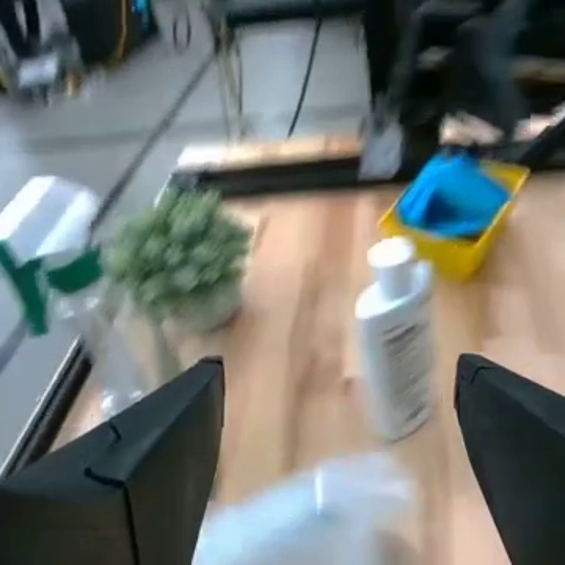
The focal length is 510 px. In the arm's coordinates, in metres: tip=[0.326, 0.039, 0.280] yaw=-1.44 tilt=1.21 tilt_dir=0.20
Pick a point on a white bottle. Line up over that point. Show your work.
White bottle: pixel (391, 306)
Spot straight below the gripper: below the image
Offset right in the image ~ 0.024 m
Offset up in the image ~ 0.173 m
Image right, in the arm's axes = (cos(yaw), sin(yaw)) = (cos(-1.44), sin(-1.44)) = (0.130, -0.991)
Image up, in the arm's axes = (-sin(yaw), cos(yaw)) = (0.991, 0.130)
Move = offset right * image right + offset up * image up = 0.024 * (0.130, -0.991) + 0.173 * (0.991, 0.130) = (0.175, -0.001) m
Target = tip + move = (0.326, 0.039) + (0.175, -0.001) = (0.501, 0.038) m
Length of the move = sqrt(0.175**2 + (-0.001)**2) = 0.175 m
Lined up to begin with (within 0.02 m)? 0.175 >= 0.02, so no
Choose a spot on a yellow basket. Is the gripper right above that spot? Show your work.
Yellow basket: pixel (457, 256)
Spot straight below the gripper: below the image
Offset right in the image ~ 0.109 m
Offset up in the image ~ 0.350 m
Image right, in the arm's axes = (cos(yaw), sin(yaw)) = (cos(-1.44), sin(-1.44)) = (0.130, -0.991)
Image up, in the arm's axes = (-sin(yaw), cos(yaw)) = (0.991, 0.130)
Move = offset right * image right + offset up * image up = 0.109 * (0.130, -0.991) + 0.350 * (0.991, 0.130) = (0.361, -0.063) m
Target = tip + move = (0.326, 0.039) + (0.361, -0.063) = (0.687, -0.024) m
Length of the move = sqrt(0.361**2 + (-0.063)**2) = 0.366 m
Lined up (within 0.02 m)? 0.366 >= 0.02, so no
